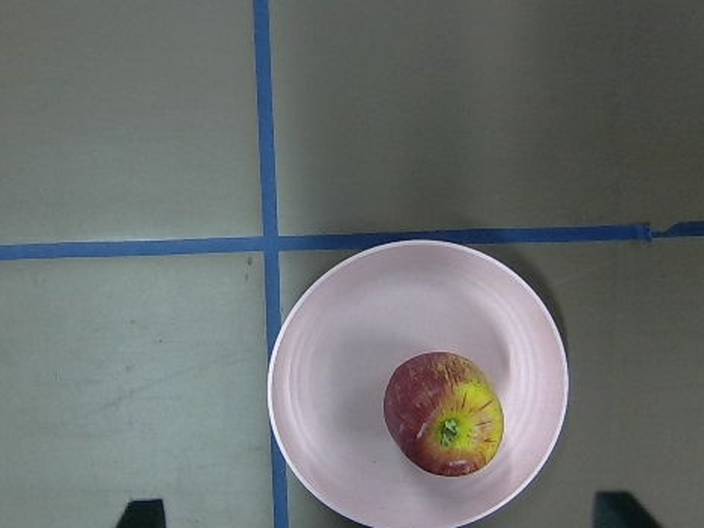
<question>Suppose a drawer is sized exactly for the bowl at [400, 301]. Could the apple go in it?
Options: yes | no</question>
<answer>yes</answer>
<question>If the ratio of the length of the apple to the length of the bowl at [400, 301] were reported as greater than 1, would that be an error?
Options: no | yes</question>
<answer>yes</answer>
